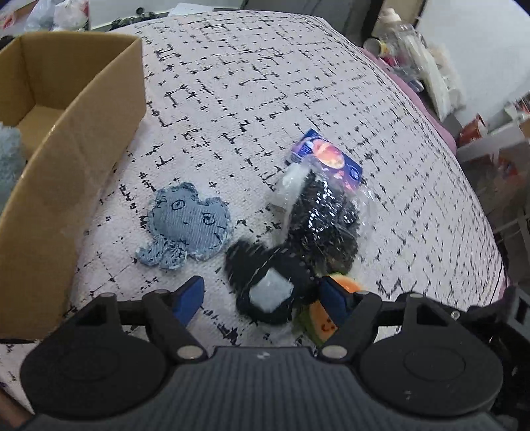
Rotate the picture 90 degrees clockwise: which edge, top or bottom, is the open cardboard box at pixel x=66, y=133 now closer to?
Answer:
top
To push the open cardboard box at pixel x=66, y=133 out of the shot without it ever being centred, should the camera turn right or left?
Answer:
right
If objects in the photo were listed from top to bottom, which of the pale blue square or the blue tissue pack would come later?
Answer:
the pale blue square
